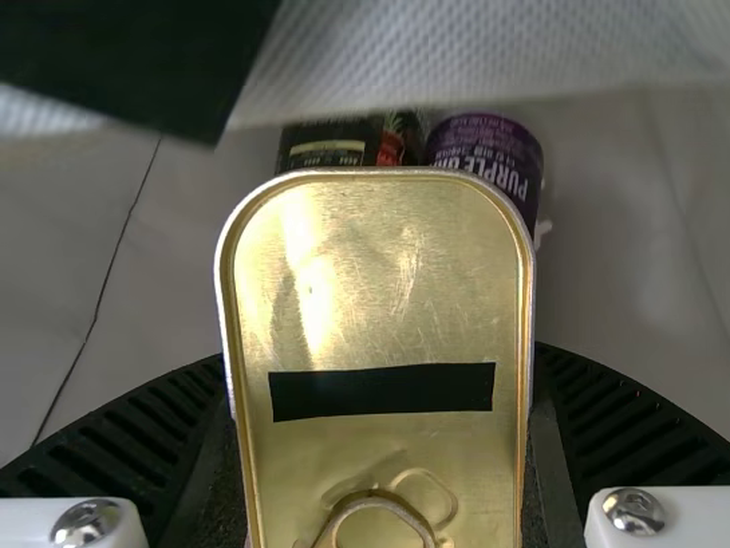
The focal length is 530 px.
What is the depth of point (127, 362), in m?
0.195
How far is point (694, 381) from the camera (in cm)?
21.7
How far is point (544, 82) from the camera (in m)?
0.072
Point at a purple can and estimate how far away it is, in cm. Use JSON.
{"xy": [493, 154], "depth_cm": 21.7}
